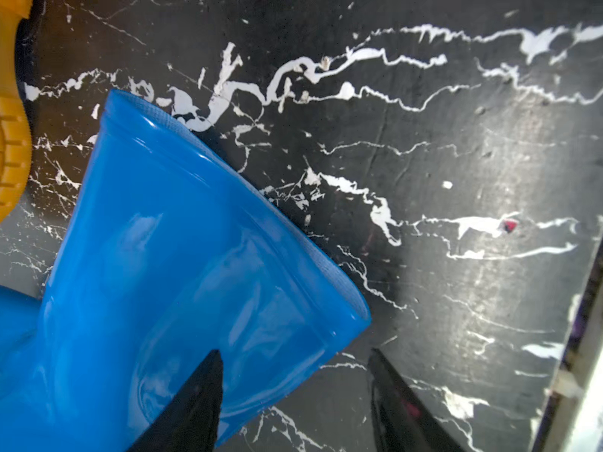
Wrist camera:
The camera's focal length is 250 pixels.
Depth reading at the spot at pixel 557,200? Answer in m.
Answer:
0.100 m
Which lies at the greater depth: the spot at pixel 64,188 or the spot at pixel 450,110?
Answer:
the spot at pixel 64,188
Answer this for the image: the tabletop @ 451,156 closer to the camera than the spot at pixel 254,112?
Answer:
yes
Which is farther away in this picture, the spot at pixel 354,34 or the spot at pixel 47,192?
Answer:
the spot at pixel 47,192
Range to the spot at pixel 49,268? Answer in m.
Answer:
0.228 m
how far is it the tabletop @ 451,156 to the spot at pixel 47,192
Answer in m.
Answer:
0.298 m
